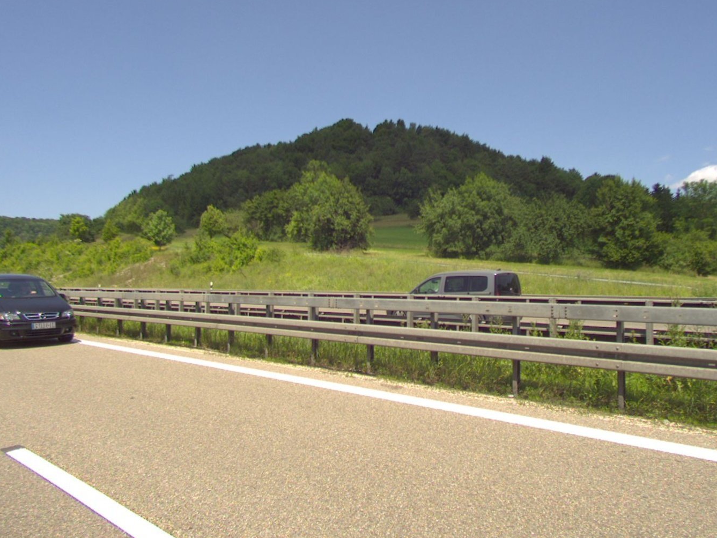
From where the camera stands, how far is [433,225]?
67697 millimetres

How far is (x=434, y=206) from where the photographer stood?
224 ft

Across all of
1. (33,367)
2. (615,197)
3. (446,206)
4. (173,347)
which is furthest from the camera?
(446,206)

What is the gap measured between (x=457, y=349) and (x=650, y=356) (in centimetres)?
236

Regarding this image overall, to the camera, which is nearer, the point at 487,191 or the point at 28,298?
the point at 28,298

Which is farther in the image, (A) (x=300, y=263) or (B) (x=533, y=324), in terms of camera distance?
(A) (x=300, y=263)

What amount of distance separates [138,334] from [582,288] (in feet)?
39.0

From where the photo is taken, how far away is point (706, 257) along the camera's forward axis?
55247 millimetres

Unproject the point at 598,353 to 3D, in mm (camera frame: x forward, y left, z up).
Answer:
(6095, -2754, -947)

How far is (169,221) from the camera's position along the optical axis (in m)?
77.1

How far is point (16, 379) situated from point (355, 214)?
61.9 m

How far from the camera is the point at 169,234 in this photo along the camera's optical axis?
76.2 metres

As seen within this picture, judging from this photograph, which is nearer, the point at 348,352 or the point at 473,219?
the point at 348,352

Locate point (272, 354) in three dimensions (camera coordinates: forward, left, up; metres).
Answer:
(10.59, 1.70, -1.64)

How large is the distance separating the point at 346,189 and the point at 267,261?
74.6 feet

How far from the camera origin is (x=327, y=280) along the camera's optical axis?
41.6 metres

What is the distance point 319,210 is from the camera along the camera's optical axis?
232 ft

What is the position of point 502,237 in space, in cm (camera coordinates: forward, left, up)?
(7255, -1959, 415)

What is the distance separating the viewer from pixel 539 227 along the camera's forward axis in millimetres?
61462

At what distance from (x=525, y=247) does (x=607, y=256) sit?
901 centimetres

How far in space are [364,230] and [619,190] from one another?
30.9 metres

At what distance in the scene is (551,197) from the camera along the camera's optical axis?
6398cm

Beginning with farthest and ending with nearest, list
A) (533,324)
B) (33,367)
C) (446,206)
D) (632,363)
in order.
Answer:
(446,206), (33,367), (533,324), (632,363)
